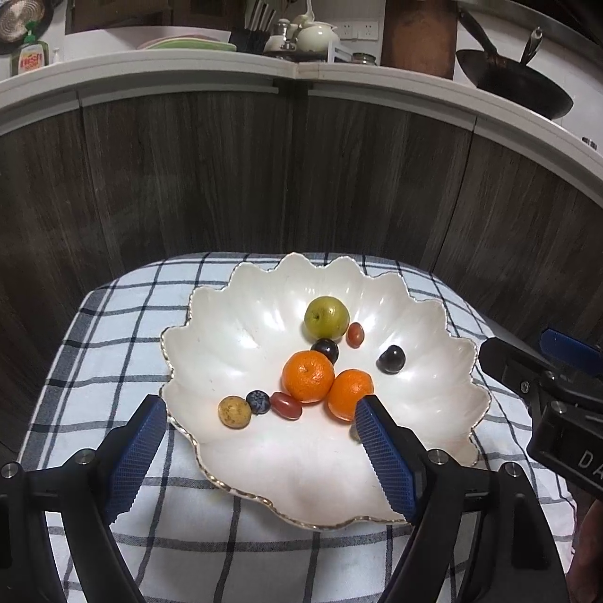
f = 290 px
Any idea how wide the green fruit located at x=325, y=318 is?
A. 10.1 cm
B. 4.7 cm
B
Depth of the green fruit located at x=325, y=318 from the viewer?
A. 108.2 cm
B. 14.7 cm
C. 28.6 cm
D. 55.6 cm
C
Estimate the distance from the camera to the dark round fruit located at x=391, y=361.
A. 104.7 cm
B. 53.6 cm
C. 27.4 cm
C
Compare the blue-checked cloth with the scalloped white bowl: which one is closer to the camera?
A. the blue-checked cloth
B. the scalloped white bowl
A
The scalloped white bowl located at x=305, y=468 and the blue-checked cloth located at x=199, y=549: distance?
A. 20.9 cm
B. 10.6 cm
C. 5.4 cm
B
